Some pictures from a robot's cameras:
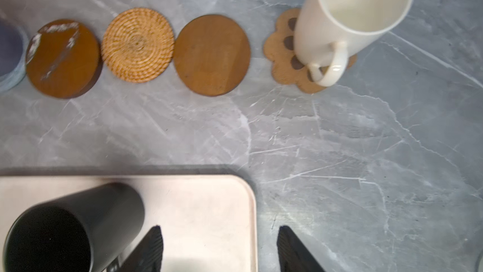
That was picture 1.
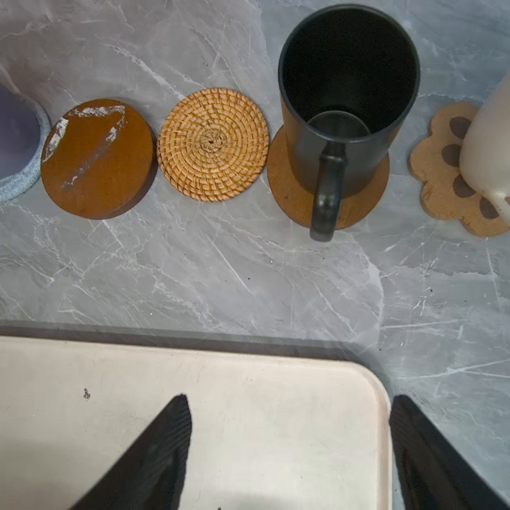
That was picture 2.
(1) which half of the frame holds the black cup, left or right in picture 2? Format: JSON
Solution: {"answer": "right"}
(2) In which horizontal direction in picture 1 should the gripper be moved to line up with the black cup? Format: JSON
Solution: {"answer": "left"}
